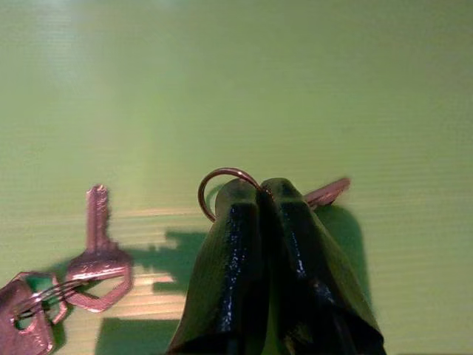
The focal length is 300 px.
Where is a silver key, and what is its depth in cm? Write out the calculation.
Pixel: (102, 262)
Endpoints: (99, 185), (99, 311)
Size in pixels = 311 - 185 = 126 px
Physical size ≈ 4.3 cm
Distance = focal length · physical size / size in pixels = 300 · 4.3 / 126 = 10.2 cm
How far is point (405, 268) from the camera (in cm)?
10.5
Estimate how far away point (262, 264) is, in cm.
6.3
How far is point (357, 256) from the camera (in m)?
0.107
